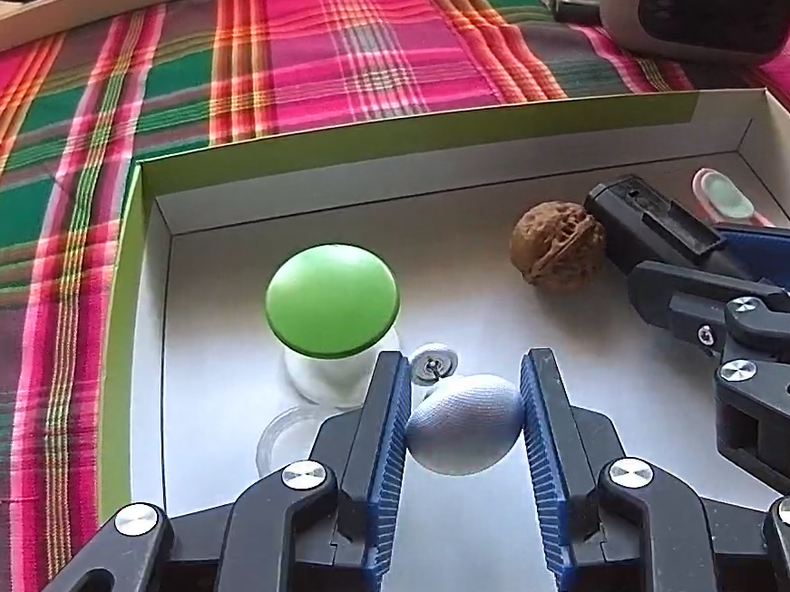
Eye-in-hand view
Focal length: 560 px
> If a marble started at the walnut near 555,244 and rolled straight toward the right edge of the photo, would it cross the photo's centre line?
no
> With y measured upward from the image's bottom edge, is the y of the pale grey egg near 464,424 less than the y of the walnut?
yes
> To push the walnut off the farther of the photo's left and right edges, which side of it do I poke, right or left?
right
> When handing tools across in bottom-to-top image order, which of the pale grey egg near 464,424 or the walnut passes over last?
the walnut
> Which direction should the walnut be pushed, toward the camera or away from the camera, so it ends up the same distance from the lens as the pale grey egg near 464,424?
toward the camera
